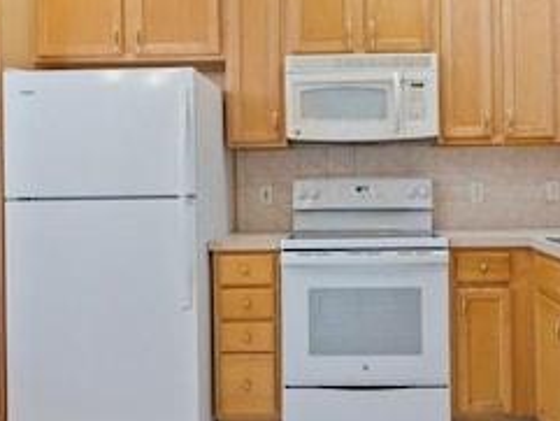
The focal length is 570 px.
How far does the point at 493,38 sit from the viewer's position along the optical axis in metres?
2.72

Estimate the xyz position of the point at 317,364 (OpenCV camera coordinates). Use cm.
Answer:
(19, 67, 258)

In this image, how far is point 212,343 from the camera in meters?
2.71

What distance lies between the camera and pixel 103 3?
117 inches

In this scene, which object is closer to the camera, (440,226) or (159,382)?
(159,382)

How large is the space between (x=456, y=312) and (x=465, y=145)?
34.9 inches

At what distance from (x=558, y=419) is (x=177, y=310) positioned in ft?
5.24

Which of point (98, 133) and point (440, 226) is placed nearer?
point (98, 133)

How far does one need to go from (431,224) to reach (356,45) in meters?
1.02

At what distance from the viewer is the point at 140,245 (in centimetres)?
252

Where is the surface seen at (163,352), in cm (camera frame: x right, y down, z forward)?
(-47, 59, 254)

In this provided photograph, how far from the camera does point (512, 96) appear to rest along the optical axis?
8.95ft

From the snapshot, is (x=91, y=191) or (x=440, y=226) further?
(x=440, y=226)

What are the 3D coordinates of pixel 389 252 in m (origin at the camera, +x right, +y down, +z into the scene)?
(0.50, 0.18, 2.51)

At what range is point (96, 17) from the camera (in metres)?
2.99

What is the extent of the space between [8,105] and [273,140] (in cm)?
118

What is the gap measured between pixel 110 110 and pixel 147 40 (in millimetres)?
642

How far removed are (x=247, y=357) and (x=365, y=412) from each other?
0.59m

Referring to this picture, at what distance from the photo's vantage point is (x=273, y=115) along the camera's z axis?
2.89 m

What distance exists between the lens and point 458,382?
2.53 m

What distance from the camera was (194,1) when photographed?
9.57 ft
